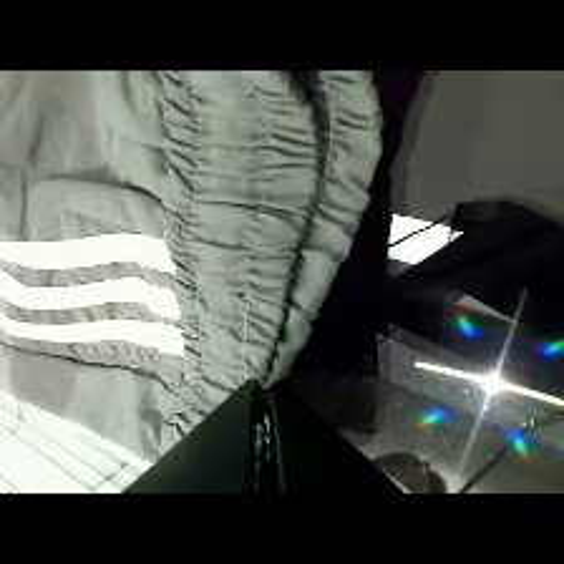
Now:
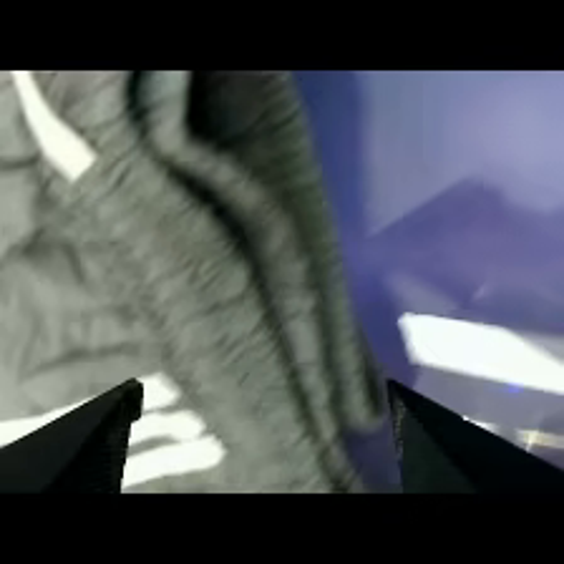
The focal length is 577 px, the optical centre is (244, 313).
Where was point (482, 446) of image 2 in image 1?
on the gripper
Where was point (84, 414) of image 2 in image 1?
on the gripper
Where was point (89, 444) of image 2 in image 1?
on the gripper
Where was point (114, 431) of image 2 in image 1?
on the gripper
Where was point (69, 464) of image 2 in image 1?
on the gripper
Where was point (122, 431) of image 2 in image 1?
on the gripper
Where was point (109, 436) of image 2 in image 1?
on the gripper
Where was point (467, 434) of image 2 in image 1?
on the gripper
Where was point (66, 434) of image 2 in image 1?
on the gripper
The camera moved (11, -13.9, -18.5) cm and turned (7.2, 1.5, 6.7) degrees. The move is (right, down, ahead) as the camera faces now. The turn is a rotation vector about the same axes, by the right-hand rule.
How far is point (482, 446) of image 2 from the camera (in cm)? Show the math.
Match in image 1: it moves with the camera, so can't triangulate
Depth by eye ≈ 11.6 cm
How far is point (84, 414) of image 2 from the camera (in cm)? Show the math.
Match in image 1: it moves with the camera, so can't triangulate
Depth by eye ≈ 14.5 cm
